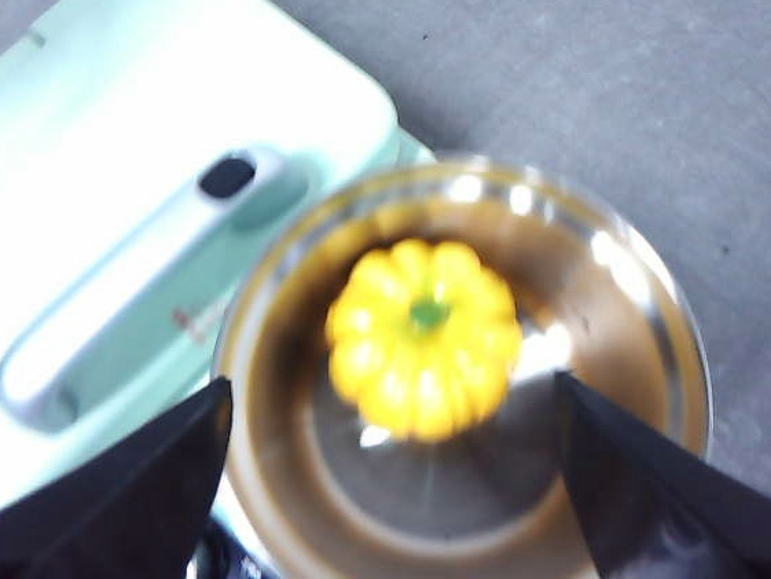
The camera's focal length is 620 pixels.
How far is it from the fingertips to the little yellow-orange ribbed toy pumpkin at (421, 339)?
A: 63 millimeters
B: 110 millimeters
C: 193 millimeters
B
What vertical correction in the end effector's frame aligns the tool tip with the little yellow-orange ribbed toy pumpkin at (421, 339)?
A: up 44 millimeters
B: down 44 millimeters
B
